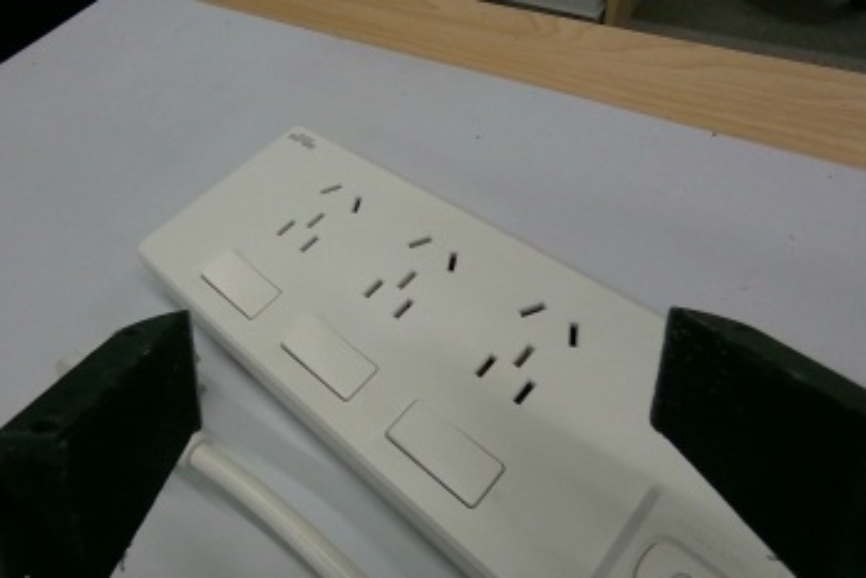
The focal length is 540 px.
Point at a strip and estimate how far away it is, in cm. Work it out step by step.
Position in the image: (413, 336)
Edges: (395, 502), (598, 283)
Size in pixels = √((598 − 395)² + (502 − 283)²) = 299 px
Actual size ≈ 8.6 cm
Distance = focal length × actual size ÷ size in pixels = 540 × 8.6 ÷ 299 = 15.5 cm
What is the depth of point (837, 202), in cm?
19.4
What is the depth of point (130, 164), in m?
0.270
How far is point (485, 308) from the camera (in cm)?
16.1
